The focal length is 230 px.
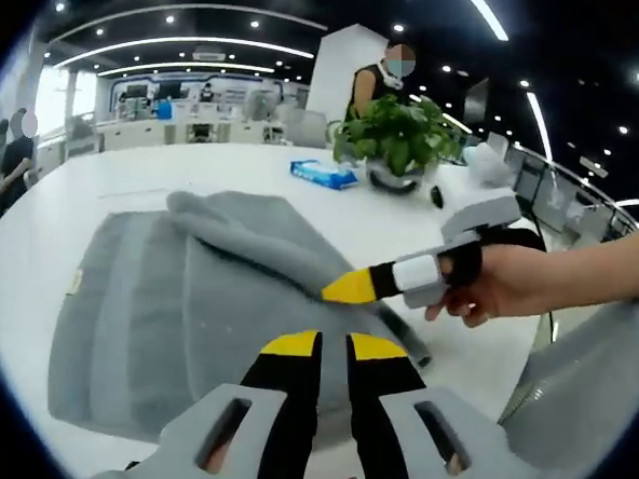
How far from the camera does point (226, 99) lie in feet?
14.729

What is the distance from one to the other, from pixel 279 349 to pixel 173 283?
0.166 m

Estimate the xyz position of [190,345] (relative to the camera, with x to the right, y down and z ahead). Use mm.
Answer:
(-100, 81, 142)

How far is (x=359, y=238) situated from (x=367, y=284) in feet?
0.652

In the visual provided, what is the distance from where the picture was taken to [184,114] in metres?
2.250

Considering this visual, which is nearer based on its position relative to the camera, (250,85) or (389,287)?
(389,287)

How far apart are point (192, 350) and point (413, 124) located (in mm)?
623

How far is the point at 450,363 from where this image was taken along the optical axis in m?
0.170

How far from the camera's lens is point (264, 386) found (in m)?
0.065

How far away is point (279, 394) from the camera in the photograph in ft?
0.196

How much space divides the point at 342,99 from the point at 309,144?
1.337m

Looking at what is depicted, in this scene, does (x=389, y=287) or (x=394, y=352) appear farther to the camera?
(x=389, y=287)

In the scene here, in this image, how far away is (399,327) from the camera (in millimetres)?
191

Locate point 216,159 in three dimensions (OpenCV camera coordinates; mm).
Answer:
(-327, -252, 639)

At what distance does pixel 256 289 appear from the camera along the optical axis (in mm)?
201

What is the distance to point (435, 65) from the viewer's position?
3.090 m

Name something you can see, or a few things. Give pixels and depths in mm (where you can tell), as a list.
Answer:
- white table [245,165]: 617 mm
- blue wipes pack [324,174]: 564 mm
- grey towel [191,300]: 175 mm
- potted plant [402,138]: 520 mm
- person [391,79]
